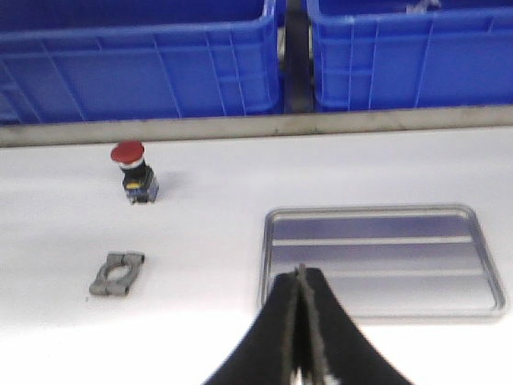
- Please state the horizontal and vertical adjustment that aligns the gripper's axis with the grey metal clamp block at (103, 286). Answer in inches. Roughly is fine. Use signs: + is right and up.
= -8, -8
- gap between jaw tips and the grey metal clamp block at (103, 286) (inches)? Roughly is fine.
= 16
